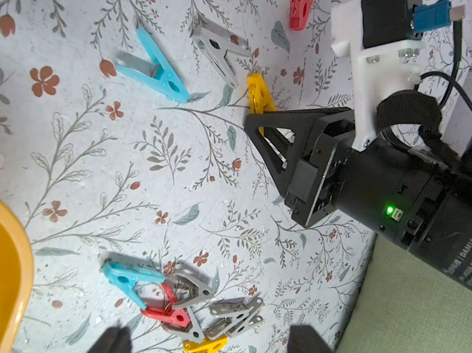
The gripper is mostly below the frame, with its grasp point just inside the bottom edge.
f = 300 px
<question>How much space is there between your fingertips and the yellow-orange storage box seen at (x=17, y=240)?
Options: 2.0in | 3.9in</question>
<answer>3.9in</answer>
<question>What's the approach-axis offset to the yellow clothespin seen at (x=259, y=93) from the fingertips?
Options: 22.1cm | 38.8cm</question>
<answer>22.1cm</answer>
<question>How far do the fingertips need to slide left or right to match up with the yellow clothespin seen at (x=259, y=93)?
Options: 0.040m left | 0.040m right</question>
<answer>0.040m right</answer>
